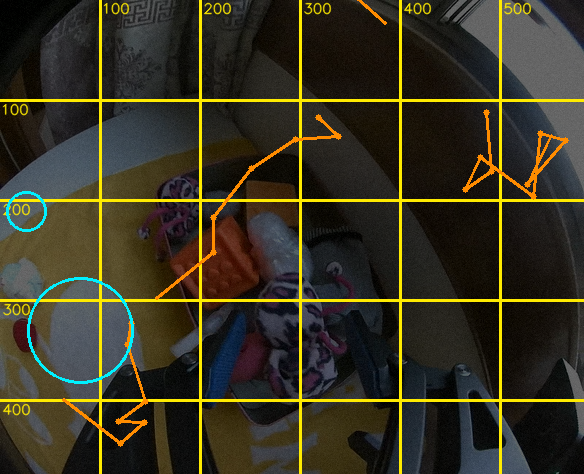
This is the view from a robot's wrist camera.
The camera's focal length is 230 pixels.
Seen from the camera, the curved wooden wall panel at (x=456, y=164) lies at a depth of 11.6 cm.
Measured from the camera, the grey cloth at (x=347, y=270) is 17.5 cm away.
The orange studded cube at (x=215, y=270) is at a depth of 16.1 cm.
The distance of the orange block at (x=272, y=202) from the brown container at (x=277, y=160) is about 6.6 cm.
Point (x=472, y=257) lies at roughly 13.4 cm from the camera.
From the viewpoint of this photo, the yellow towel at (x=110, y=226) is 19.8 cm away.
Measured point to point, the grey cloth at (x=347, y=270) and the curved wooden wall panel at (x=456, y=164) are 11.8 cm apart.
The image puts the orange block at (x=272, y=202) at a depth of 21.9 cm.
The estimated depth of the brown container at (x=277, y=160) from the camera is 24.8 cm.
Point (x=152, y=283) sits 20.0 cm from the camera.
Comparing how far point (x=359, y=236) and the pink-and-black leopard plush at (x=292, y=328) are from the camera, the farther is point (x=359, y=236).
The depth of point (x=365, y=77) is 13.3 cm.
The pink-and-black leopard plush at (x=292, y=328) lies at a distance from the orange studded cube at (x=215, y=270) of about 7.7 cm.
